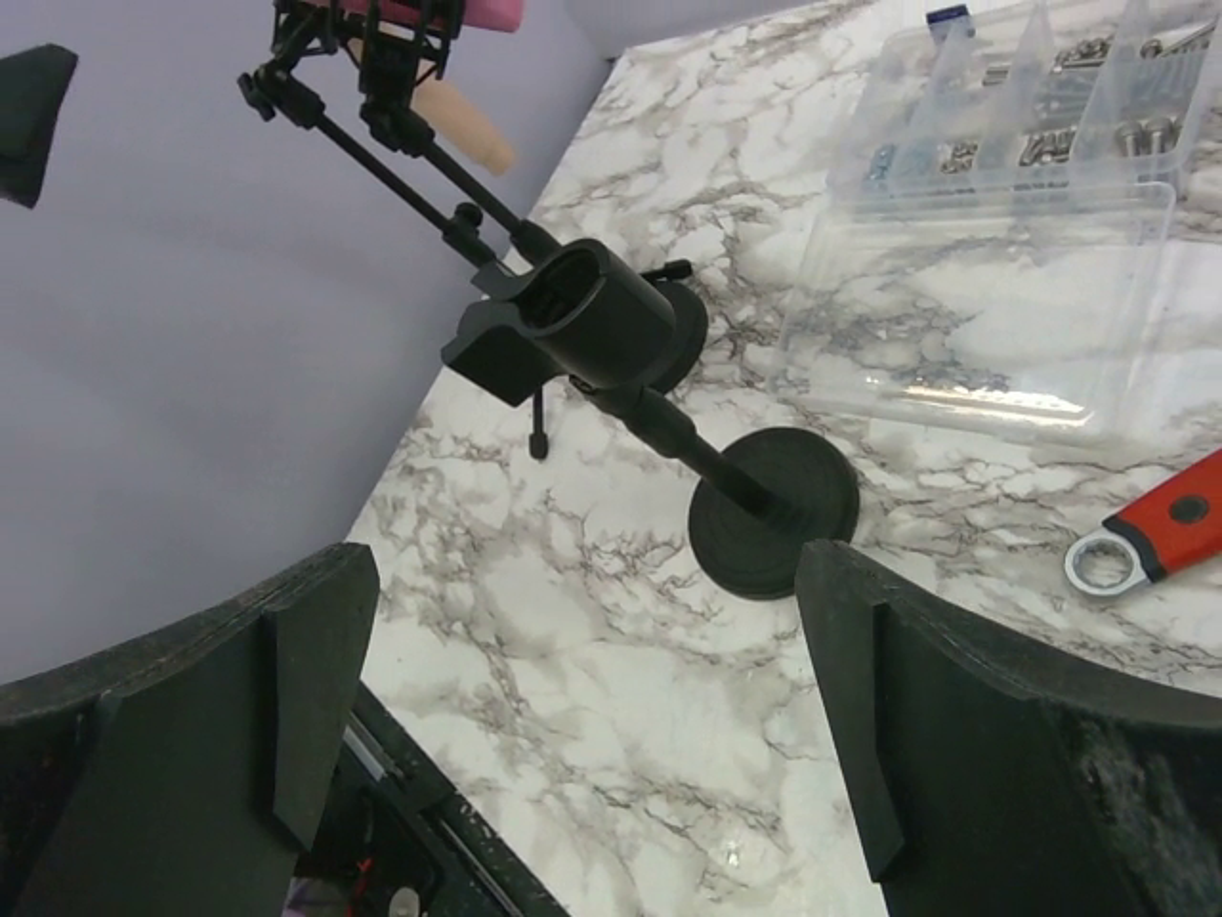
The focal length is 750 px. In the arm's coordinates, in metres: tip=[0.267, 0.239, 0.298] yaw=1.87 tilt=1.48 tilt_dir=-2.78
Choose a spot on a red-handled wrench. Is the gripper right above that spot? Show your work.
Red-handled wrench: pixel (1169, 530)
Where the gripper would land: (974, 782)
Error right in the image ≈ 0.109 m
Error up in the image ≈ 0.086 m
Image right, in the arm's axes = (cos(yaw), sin(yaw)) = (cos(1.87), sin(1.87)) = (-0.295, 0.956)
Image up, in the arm's axes = (-sin(yaw), cos(yaw)) = (-0.956, -0.295)
Move = error right · image right + error up · image up = 0.109 · (-0.295, 0.956) + 0.086 · (-0.956, -0.295) = (-0.114, 0.079) m
Goal = tip + move = (0.267, 0.239) + (-0.114, 0.079) = (0.153, 0.318) m
Length of the move = √((-0.114)² + 0.079²) = 0.139 m
Lined up (within 0.02 m)? 0.139 ≥ 0.02, so no
